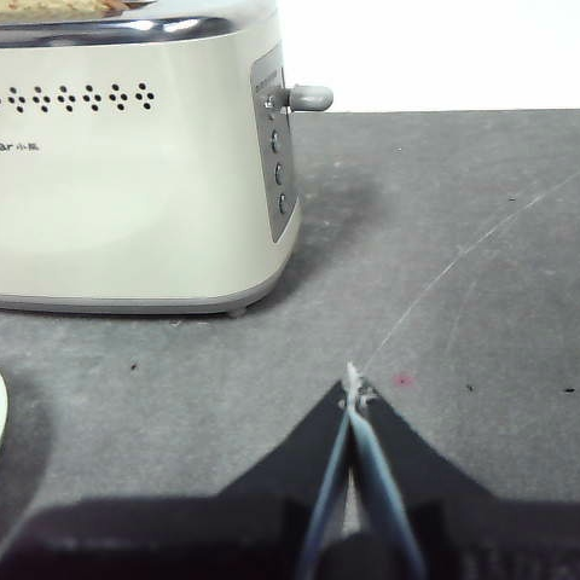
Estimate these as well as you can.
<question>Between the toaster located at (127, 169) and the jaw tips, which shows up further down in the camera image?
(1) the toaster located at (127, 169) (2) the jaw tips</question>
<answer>2</answer>
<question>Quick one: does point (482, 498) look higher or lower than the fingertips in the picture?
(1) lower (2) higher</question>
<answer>1</answer>
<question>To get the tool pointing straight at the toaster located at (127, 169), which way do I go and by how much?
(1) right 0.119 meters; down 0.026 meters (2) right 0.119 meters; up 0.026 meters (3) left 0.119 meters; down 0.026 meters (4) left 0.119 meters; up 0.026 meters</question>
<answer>4</answer>
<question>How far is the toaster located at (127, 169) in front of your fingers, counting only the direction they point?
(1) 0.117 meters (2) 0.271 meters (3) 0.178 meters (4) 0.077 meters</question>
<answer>3</answer>
